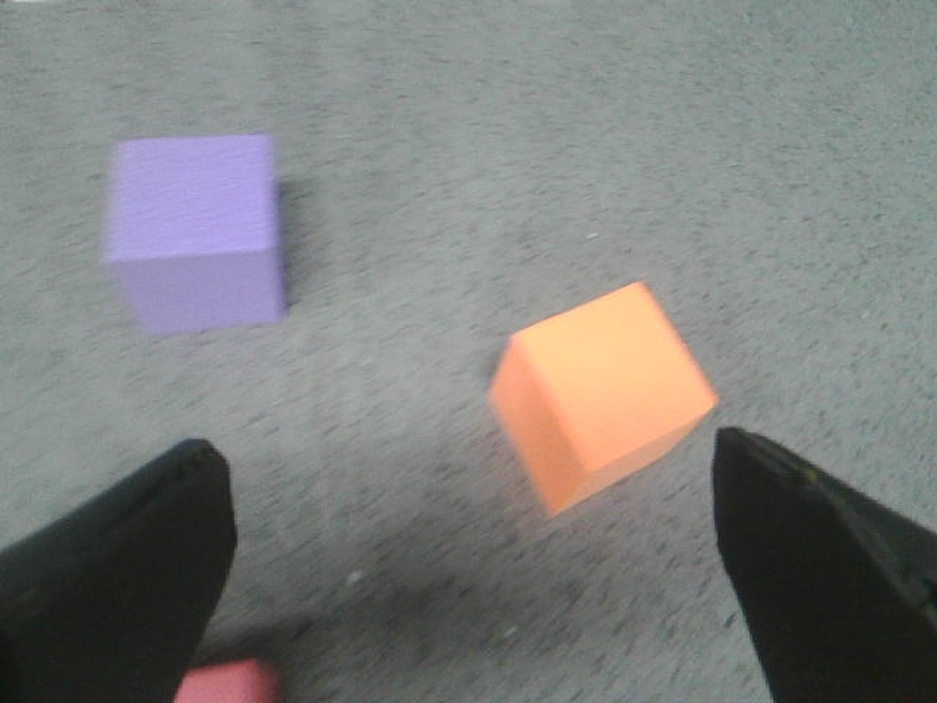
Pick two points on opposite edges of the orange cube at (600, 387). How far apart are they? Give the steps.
Actual span ≈ 8.6 cm
Edges: (508, 438), (684, 342)
Span in the image = √((684 − 508)² + (438 − 342)²) = 200 px
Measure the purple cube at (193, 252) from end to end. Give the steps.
Actual span ≈ 8.1 cm
Edges: (185, 138), (200, 330)
Span in the image = √((200 − 185)² + (330 − 138)²) = 193 px
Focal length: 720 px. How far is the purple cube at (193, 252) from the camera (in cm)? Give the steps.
Distance from the camera = focal length × actual span / span in the image = 720 × 8.1 / 193 = 30.2 cm
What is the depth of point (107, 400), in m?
0.300
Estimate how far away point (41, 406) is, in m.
0.295
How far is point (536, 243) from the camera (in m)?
0.367
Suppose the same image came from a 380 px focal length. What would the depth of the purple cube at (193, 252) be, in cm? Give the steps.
Distance from the camera = focal length × actual span / span in the image = 380 × 8.1 / 193 = 15.9 cm
